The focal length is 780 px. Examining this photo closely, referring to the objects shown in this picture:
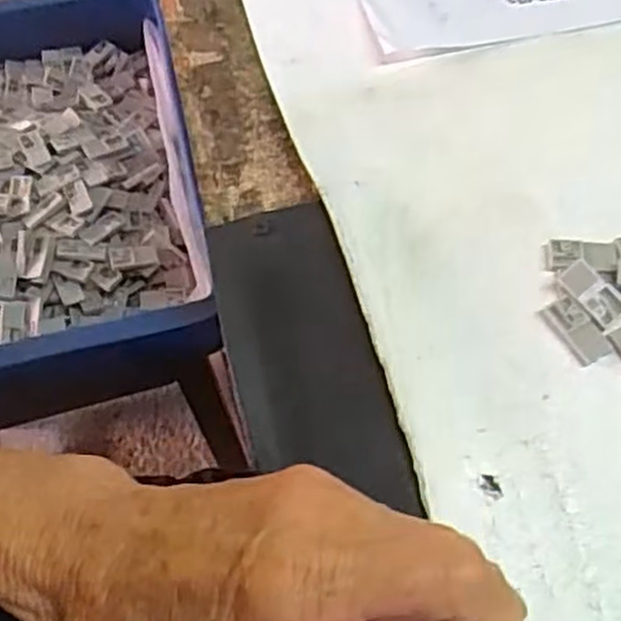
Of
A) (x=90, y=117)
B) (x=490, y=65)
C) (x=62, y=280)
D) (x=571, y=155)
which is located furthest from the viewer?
(x=90, y=117)

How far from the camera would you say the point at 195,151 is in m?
0.355

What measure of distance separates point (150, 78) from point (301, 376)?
0.383 metres

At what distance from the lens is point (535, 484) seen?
0.269 meters

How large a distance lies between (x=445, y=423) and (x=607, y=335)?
75mm

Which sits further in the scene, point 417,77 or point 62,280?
point 62,280

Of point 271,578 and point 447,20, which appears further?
point 447,20

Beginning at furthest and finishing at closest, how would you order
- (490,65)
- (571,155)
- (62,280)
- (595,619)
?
(62,280) → (490,65) → (571,155) → (595,619)

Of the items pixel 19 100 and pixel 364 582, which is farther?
pixel 19 100

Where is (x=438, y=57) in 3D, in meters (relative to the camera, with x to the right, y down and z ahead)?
(0.061, -0.120, 0.373)

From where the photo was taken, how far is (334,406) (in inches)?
10.79

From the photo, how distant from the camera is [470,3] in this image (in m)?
0.389

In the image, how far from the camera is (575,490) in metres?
0.268

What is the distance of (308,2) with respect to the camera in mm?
395

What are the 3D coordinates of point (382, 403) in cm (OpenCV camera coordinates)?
(2.6, 3.3, 27.1)

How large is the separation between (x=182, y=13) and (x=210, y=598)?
0.317 meters

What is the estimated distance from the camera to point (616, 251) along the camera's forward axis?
310 mm

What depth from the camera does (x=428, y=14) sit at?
1.258 feet

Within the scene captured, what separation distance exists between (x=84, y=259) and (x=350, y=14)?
21.8cm

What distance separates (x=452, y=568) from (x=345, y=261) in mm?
156

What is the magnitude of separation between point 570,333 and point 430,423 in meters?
0.069

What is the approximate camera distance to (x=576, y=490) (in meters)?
0.268

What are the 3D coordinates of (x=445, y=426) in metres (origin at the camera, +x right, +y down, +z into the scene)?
(0.048, 0.042, 0.274)
